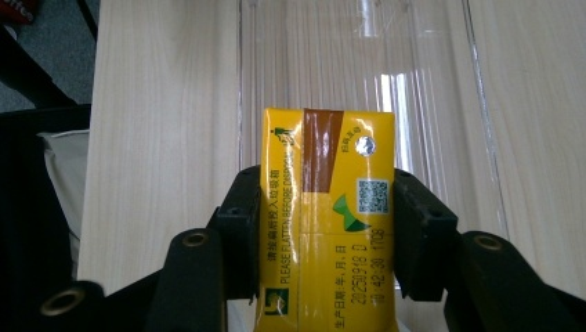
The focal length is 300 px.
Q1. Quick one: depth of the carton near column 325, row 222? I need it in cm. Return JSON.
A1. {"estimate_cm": 7.4}

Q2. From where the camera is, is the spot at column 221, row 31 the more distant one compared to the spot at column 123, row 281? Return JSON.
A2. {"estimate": true}

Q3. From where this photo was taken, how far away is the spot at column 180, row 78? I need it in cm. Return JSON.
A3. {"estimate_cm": 26.7}

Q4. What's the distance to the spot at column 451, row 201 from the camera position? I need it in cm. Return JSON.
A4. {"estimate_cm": 24.8}

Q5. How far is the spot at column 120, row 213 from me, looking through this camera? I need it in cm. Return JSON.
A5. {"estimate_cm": 24.2}

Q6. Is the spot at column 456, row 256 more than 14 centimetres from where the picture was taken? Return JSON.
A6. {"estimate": false}

